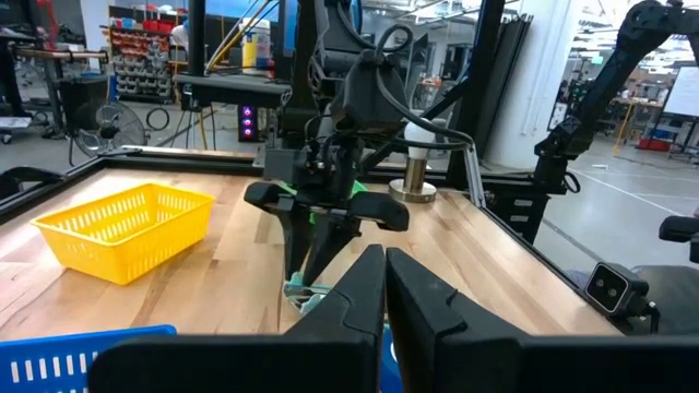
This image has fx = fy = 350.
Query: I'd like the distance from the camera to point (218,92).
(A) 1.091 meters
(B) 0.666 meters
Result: A
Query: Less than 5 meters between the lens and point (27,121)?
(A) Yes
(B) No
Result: A
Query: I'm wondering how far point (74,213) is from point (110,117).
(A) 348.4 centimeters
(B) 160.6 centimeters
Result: A
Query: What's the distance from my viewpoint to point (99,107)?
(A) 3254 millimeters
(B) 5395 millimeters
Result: A
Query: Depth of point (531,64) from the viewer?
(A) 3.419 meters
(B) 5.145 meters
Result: A
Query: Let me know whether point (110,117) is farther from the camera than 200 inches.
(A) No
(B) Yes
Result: A
